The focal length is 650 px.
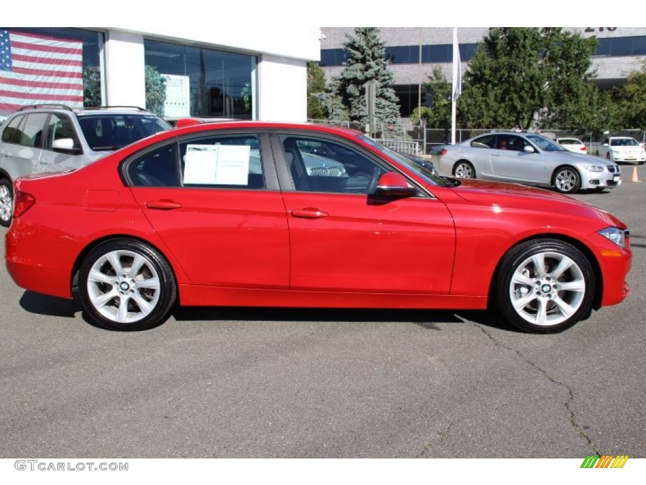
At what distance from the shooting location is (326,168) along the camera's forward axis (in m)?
5.02

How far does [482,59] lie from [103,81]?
3056 cm

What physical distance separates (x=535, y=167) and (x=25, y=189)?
13066 millimetres

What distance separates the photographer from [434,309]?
567 cm

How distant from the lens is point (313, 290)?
4.91 metres

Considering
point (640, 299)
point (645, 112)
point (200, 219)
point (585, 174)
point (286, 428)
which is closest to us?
point (286, 428)

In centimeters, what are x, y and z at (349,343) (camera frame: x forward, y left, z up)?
(480, -20, -74)

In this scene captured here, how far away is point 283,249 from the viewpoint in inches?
190

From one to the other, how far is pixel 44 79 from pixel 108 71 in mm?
1491

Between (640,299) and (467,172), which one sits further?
(467,172)

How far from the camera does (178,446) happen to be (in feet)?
10.9

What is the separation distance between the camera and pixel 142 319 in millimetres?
5039

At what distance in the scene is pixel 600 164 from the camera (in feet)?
50.3

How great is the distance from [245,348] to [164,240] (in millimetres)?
1024

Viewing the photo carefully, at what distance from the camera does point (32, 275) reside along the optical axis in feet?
16.8

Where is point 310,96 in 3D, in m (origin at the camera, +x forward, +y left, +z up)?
(45.38, 0.90, 10.16)

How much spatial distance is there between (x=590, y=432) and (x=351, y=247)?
2.05 m

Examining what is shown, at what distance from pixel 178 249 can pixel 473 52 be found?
165 ft

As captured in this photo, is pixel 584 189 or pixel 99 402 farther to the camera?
pixel 584 189

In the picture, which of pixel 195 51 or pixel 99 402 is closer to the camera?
pixel 99 402

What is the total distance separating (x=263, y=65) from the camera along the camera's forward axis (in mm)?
21047

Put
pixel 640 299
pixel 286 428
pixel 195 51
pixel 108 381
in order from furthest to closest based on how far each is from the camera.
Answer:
1. pixel 195 51
2. pixel 640 299
3. pixel 108 381
4. pixel 286 428

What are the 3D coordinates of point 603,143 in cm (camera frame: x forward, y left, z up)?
(3500, -1505, 530)
